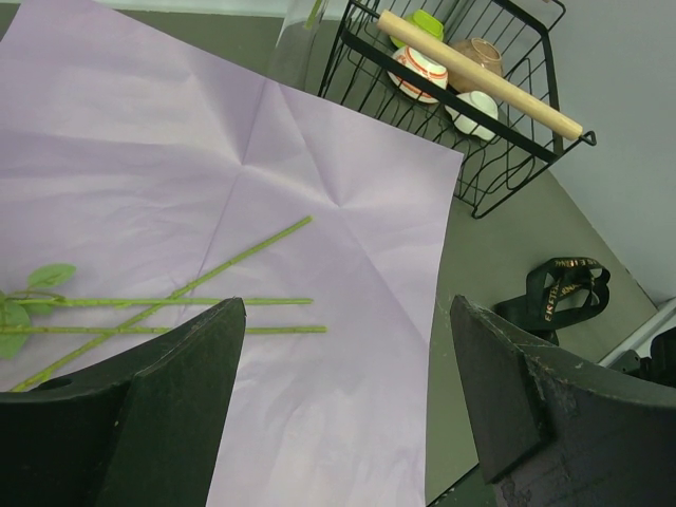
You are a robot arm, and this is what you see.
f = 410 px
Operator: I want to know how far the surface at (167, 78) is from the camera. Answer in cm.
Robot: 46.8 cm
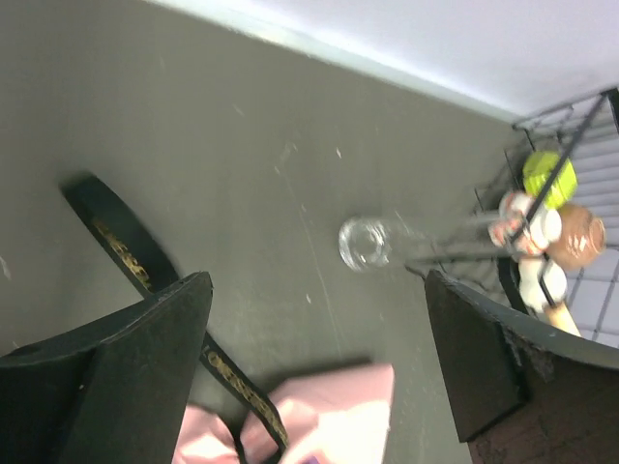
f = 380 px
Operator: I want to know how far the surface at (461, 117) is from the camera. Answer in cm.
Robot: 61.5 cm
